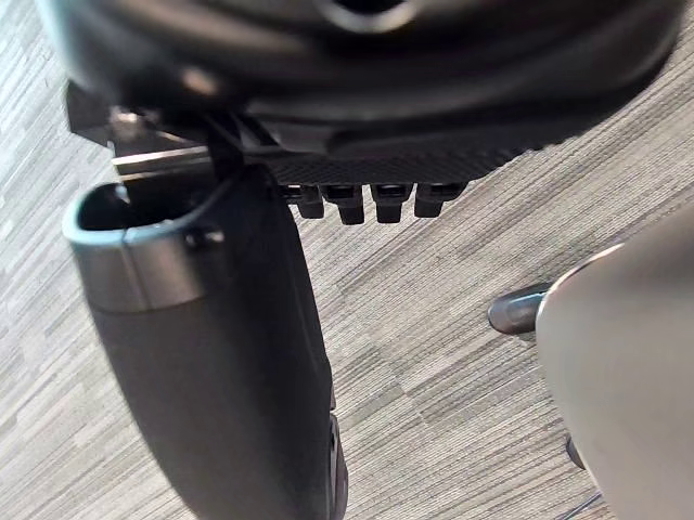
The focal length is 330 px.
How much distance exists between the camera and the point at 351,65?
0.138 ft

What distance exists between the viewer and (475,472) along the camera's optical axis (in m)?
0.576

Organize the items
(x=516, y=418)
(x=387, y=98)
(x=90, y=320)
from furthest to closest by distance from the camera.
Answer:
1. (x=90, y=320)
2. (x=516, y=418)
3. (x=387, y=98)

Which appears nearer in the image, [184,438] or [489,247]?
[184,438]

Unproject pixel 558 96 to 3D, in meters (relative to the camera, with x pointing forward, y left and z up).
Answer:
(0.048, -0.030, 0.025)

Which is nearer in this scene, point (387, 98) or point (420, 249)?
point (387, 98)

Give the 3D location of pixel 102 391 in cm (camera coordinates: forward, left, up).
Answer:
(87.6, 67.9, -34.2)

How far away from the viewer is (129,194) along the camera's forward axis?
0.050 meters

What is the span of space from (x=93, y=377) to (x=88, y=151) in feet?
2.170

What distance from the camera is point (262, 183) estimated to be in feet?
0.201

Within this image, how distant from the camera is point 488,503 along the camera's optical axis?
22.34 inches

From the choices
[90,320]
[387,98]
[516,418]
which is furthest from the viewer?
[90,320]

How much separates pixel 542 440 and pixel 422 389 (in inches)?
8.12

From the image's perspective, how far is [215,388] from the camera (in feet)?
0.161

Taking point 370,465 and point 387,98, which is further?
point 370,465

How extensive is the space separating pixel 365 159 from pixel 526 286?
57.5cm

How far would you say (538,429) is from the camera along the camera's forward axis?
54.7 centimetres

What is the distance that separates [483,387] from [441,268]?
22.1cm

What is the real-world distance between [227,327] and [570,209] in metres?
0.632

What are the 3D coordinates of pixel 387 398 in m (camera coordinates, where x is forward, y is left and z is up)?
(0.630, -0.063, -0.257)

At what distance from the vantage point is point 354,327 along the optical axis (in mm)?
657

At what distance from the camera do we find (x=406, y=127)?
0.051m

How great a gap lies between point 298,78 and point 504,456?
682 mm
